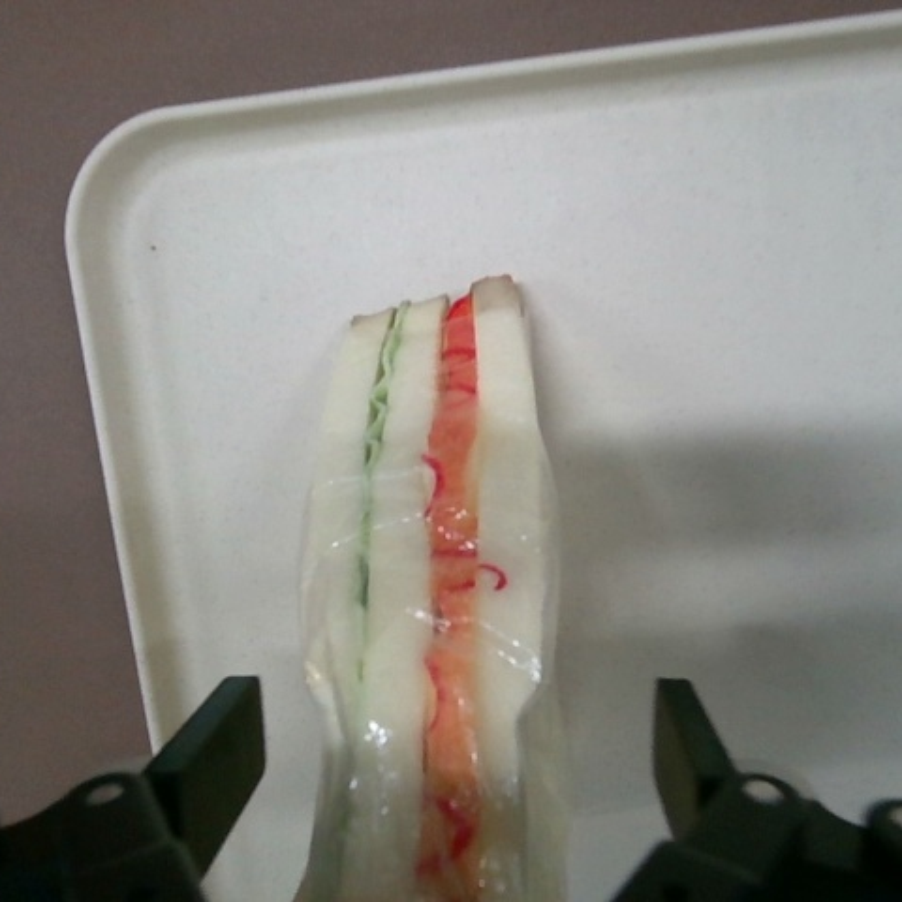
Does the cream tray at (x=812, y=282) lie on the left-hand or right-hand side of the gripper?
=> From the hand's current position, the cream tray at (x=812, y=282) is to the right.
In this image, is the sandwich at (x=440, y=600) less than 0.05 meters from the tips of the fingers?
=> Yes.
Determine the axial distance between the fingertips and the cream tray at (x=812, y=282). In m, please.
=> Looking down the gripper's axis, the fingertips are behind the cream tray at (x=812, y=282) by 0.040 meters.
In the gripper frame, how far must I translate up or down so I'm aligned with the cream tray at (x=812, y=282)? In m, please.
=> In the tool frame, the up-or-down offset from the tool line to the cream tray at (x=812, y=282) is 0.093 meters up.
